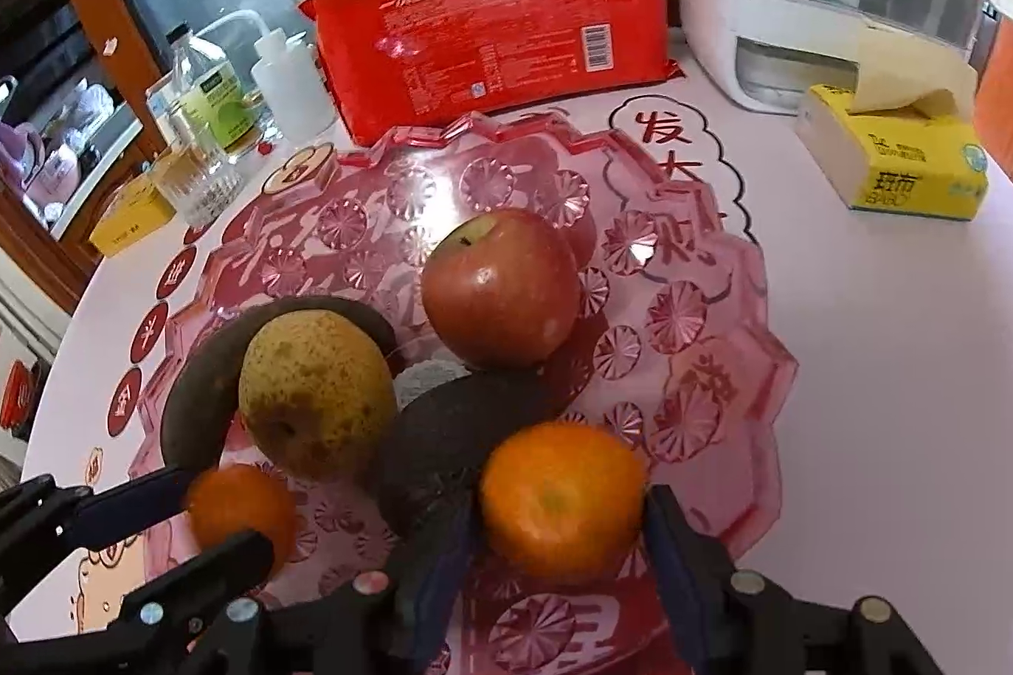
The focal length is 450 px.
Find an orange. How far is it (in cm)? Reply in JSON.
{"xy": [561, 487], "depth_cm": 10.3}
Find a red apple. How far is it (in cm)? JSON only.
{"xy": [500, 284], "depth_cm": 16.0}
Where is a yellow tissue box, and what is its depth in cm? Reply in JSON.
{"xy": [889, 161], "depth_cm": 20.0}
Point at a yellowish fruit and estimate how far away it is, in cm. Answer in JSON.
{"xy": [316, 381], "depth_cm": 14.3}
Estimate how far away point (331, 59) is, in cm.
24.9
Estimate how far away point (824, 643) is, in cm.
6.2
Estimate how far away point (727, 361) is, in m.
0.140
